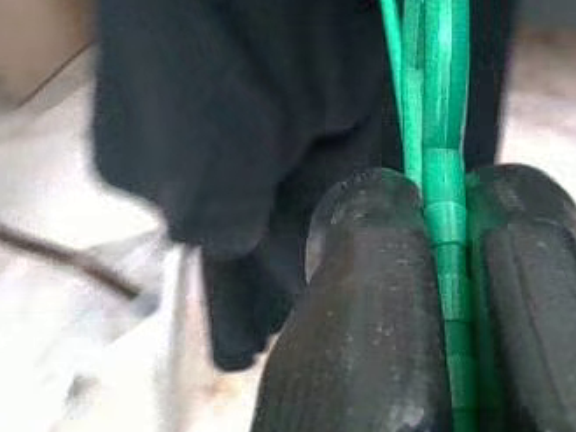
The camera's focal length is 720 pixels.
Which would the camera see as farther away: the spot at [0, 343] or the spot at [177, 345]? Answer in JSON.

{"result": "spot at [0, 343]"}

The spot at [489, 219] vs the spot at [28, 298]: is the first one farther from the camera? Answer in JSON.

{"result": false}

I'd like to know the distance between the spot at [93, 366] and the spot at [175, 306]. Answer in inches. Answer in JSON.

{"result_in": 10.1}

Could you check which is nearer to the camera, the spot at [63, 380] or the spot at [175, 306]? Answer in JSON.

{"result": "spot at [175, 306]"}

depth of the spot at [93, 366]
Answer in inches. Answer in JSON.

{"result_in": 38.4}

